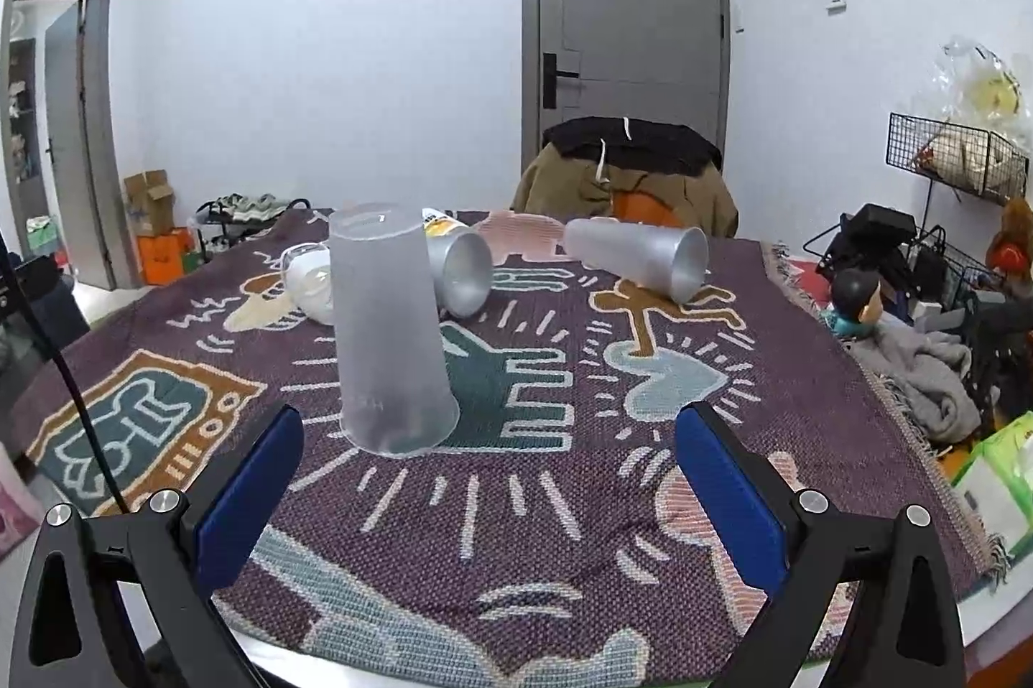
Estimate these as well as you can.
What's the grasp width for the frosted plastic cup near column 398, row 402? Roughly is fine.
6 centimeters
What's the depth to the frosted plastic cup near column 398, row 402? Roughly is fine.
27 centimeters
